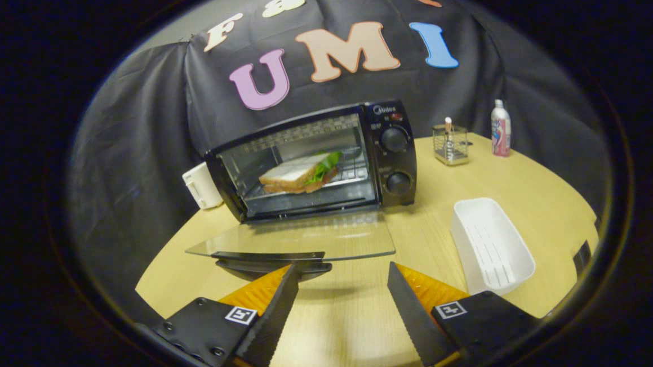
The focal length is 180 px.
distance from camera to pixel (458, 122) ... 62 cm
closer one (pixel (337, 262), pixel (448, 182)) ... pixel (337, 262)
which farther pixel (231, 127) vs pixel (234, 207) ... pixel (231, 127)
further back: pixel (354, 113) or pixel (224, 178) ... pixel (224, 178)
